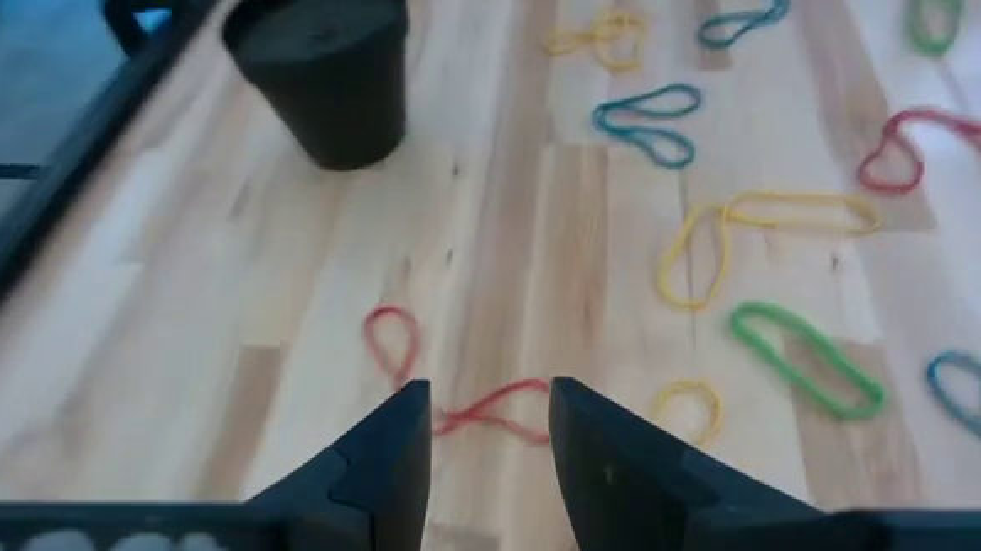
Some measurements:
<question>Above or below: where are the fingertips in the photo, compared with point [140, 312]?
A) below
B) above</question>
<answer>A) below</answer>
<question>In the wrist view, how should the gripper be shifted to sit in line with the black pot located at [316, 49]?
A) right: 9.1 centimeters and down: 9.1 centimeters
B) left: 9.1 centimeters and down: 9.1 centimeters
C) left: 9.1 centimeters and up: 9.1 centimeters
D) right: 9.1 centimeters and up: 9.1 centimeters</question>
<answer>C) left: 9.1 centimeters and up: 9.1 centimeters</answer>
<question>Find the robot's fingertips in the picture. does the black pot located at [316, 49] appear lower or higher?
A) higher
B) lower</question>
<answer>A) higher</answer>
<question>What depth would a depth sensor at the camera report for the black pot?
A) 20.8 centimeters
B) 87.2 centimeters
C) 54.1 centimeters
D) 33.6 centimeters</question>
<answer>D) 33.6 centimeters</answer>
